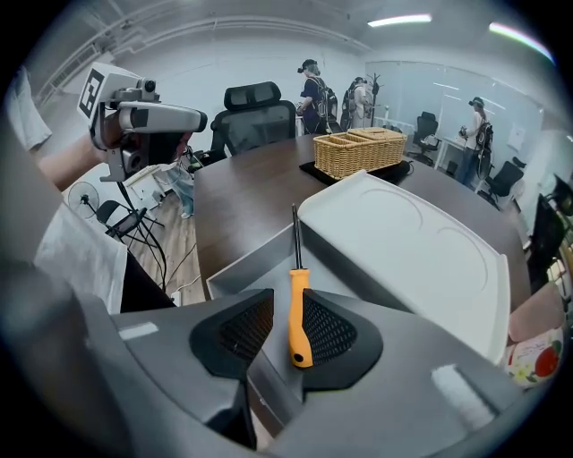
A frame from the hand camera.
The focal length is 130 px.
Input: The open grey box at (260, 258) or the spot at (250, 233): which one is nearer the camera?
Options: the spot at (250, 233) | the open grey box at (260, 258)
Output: the open grey box at (260, 258)
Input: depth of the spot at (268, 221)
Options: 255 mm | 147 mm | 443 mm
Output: 255 mm
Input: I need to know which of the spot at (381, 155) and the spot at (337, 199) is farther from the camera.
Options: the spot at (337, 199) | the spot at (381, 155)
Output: the spot at (381, 155)
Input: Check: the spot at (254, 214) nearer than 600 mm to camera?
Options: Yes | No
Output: Yes
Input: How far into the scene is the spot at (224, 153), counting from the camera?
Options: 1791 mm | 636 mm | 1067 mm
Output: 1791 mm
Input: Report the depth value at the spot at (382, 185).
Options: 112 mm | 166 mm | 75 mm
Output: 166 mm
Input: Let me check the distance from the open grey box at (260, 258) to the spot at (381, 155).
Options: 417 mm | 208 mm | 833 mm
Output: 417 mm
